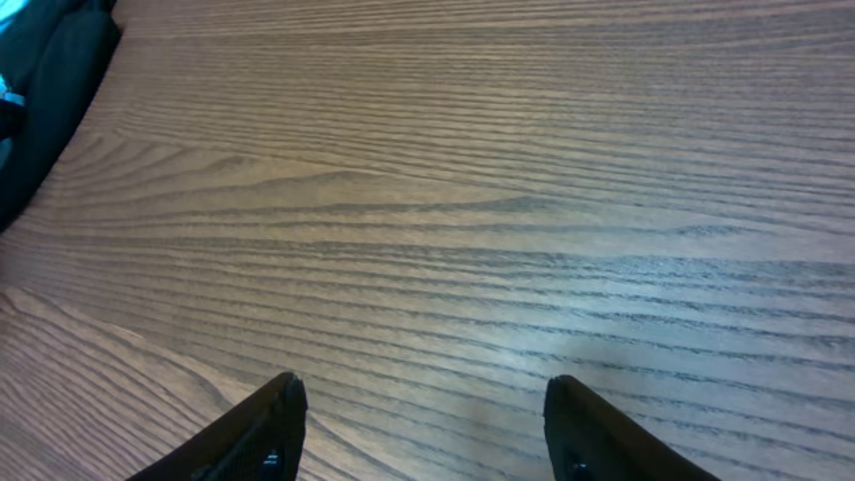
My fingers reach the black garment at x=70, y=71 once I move 0.288 metres left, 0.050 metres up and 0.298 metres forward.
